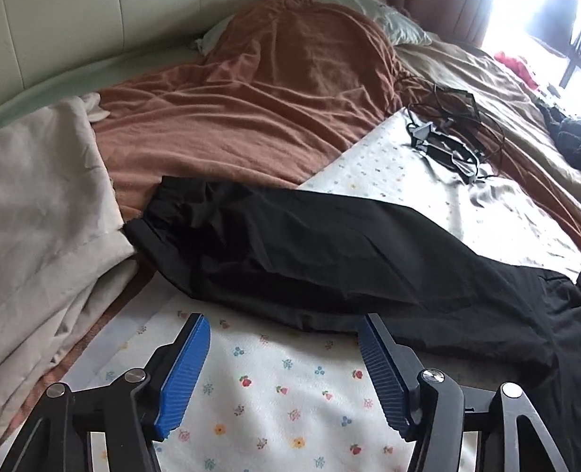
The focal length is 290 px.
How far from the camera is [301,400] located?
16.0 centimetres

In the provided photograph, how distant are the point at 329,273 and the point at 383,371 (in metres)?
0.12

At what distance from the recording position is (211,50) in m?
0.52

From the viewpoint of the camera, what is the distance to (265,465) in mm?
127

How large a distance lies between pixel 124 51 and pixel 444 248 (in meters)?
0.65

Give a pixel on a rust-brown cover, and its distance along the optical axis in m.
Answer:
[256, 94], 0.397 m

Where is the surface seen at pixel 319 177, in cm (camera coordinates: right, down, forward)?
(3.2, -6.5, 31.8)

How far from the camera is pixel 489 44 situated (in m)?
0.83

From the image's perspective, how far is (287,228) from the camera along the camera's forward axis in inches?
8.75

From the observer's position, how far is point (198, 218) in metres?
0.21

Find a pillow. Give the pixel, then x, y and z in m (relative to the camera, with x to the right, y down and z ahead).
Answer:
(355, 4), at (0.175, -0.601, 0.560)

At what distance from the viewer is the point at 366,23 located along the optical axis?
0.52 m

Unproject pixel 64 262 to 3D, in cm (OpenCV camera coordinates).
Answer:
(-13.7, 1.5, 13.6)

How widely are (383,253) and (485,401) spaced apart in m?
0.17

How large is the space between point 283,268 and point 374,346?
0.10 metres

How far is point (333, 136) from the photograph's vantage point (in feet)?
1.25

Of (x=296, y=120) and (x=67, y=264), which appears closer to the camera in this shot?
(x=67, y=264)

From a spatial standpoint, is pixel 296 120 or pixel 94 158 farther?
pixel 296 120

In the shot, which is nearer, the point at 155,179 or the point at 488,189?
the point at 155,179

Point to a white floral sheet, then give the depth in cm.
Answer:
(280, 415), 15.2 cm
